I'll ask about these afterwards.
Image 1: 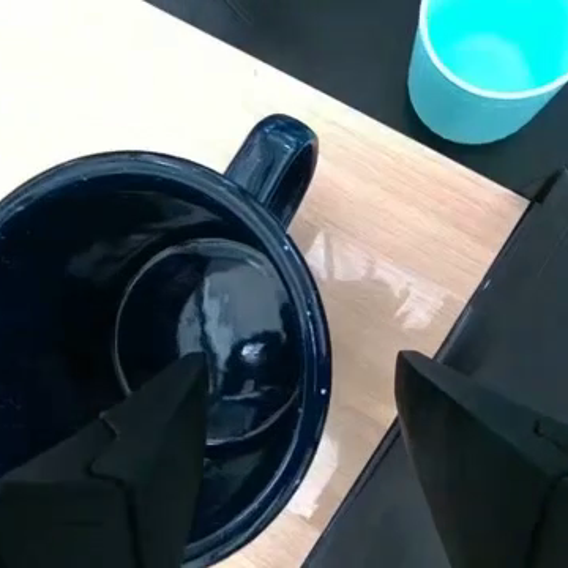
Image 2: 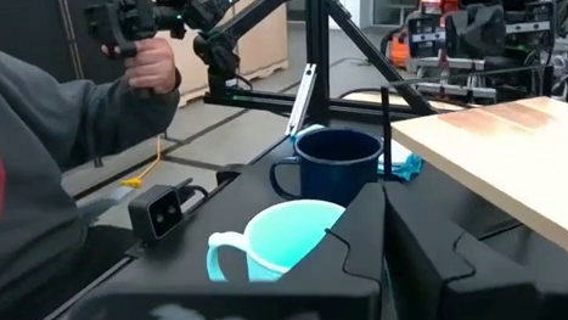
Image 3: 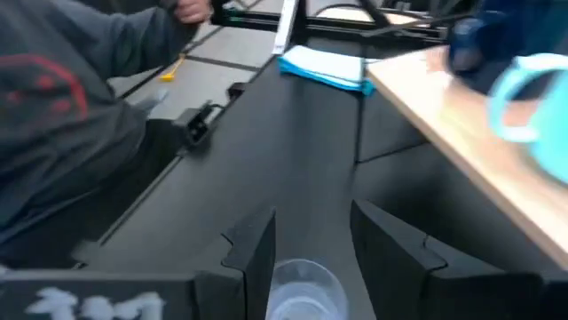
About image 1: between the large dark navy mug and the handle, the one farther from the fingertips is the large dark navy mug.
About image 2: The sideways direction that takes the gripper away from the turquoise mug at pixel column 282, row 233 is right.
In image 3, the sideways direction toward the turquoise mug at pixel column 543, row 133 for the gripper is right.
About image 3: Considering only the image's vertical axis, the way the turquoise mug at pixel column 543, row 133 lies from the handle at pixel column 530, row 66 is down.
